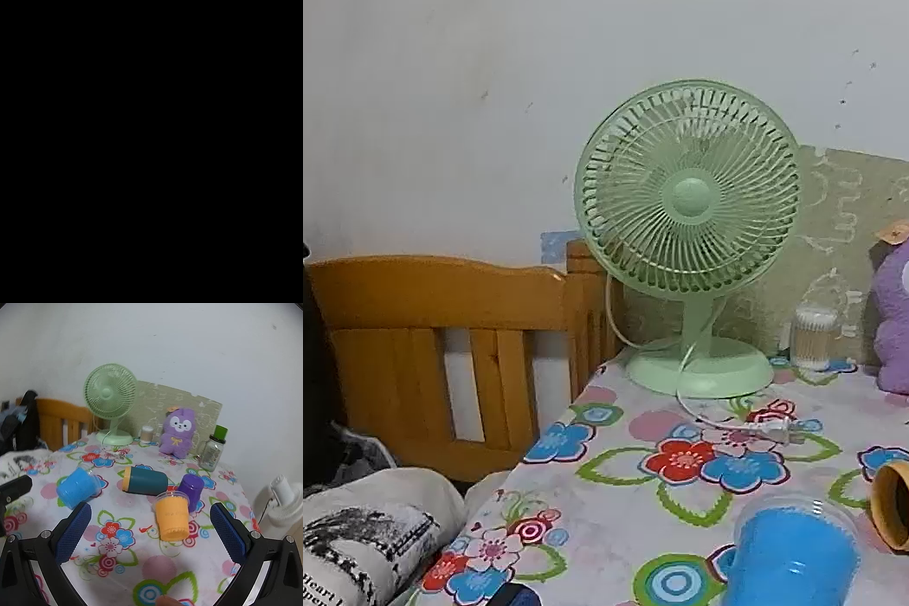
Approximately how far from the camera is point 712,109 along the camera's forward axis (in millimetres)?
467

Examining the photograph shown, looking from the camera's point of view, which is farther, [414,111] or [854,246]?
[414,111]

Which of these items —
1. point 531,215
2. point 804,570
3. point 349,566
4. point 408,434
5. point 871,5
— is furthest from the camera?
point 408,434

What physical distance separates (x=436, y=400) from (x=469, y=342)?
0.385 feet

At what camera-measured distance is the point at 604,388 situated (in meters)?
0.579

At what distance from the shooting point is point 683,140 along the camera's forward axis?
475 mm

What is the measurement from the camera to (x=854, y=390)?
55.6 centimetres

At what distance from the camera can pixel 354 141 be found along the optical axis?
82.1 centimetres

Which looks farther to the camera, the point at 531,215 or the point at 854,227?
the point at 531,215

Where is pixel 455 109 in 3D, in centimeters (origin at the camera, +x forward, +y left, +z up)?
(75.5, 24.2, 29.8)

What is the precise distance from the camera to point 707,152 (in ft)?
1.546

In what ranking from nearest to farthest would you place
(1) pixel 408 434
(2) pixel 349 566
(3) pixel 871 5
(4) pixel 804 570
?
(4) pixel 804 570
(2) pixel 349 566
(3) pixel 871 5
(1) pixel 408 434

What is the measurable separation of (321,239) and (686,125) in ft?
2.367

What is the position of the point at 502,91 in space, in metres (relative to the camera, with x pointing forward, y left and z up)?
(0.728, 0.166, 0.310)

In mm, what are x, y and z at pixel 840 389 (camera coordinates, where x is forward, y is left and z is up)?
(564, -268, -95)

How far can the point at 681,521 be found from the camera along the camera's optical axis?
0.340 metres

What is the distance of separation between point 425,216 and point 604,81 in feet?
1.092

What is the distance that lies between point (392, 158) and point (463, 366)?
1.180ft

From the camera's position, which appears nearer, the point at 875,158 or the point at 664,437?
the point at 664,437

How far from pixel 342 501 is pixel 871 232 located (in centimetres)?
72.4

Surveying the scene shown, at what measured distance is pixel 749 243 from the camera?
1.616 ft

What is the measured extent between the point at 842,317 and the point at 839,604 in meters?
0.501

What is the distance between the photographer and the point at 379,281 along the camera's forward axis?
31.72 inches
